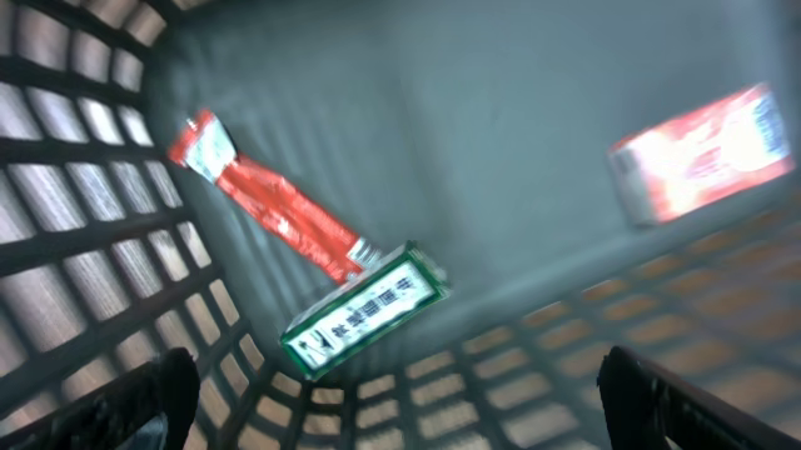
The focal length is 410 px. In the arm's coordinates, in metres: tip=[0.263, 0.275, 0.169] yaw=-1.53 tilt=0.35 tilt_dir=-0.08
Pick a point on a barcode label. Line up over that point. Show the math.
Barcode label: at (402, 289)
Going straight down, the gripper lands at: (390, 264)
Offset right in the image ≈ 0.006 m
Offset up in the image ≈ -0.014 m
Image right, in the arm's axes = (cos(yaw), sin(yaw)) = (cos(-1.53), sin(-1.53)) = (0.041, -0.999)
Image up, in the arm's axes = (-sin(yaw), cos(yaw)) = (0.999, 0.041)
Move = offset right × image right + offset up × image up = 0.006 × (0.041, -0.999) + (-0.014) × (0.999, 0.041) = (-0.014, -0.007) m
Target = tip + move = (0.263, 0.275) + (-0.014, -0.007) = (0.249, 0.268) m
Length of the move = √((-0.014)² + (-0.007)²) = 0.016 m
Lined up already (within 0.02 m)? 0.016 < 0.02, so yes
